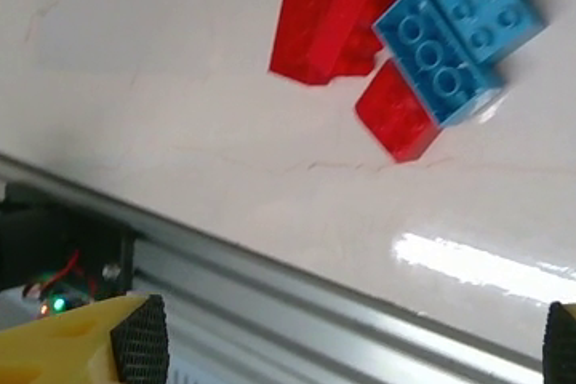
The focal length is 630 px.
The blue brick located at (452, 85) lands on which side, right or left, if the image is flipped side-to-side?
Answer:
Left.
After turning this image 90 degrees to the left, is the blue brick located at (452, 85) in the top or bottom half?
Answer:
Top.
